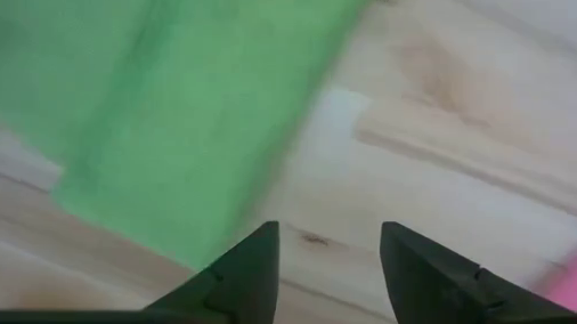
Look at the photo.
1. Let me know the depth of point x=366, y=246. In cm, please.
about 17.7 cm
2. Need depth of point x=292, y=297 from the camera. In cm, please.
about 18.1 cm
3. How far off is point x=112, y=0 from whoever took this picture, in cm?
about 18.3 cm
4. From the camera, how far is point x=242, y=65, in cm?
about 17.9 cm
5. Point x=98, y=59 — depth, in cm?
about 18.5 cm
